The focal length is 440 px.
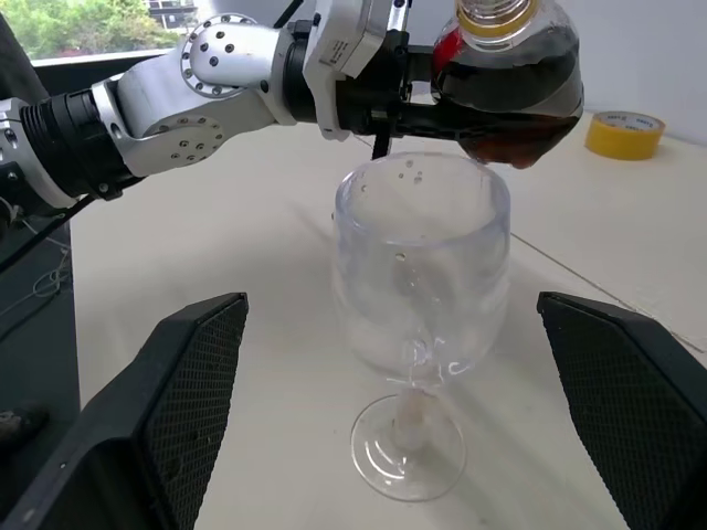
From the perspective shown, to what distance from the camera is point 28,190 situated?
0.26 m

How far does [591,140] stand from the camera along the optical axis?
0.60 meters

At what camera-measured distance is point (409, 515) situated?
9.14 inches

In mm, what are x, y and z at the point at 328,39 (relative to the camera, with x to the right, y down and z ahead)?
(-9, -103, 195)

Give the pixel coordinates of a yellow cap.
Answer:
[497,29]

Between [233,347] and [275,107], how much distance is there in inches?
8.25

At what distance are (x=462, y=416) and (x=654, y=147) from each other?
0.52 meters

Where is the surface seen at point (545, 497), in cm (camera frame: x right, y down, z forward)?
(10.7, 12.6, 23.6)

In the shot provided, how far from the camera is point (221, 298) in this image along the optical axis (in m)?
0.10

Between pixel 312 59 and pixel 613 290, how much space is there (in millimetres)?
316

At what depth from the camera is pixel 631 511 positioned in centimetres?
7.2

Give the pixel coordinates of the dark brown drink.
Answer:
[514, 99]

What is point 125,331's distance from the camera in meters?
0.35

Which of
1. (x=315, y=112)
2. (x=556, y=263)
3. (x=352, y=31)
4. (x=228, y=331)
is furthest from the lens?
(x=556, y=263)

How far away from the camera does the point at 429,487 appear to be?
243 mm

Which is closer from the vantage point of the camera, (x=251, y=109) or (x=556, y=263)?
(x=251, y=109)

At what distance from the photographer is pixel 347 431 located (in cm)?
27.4

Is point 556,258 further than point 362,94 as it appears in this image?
Yes

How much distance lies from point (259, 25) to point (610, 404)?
10.87 inches
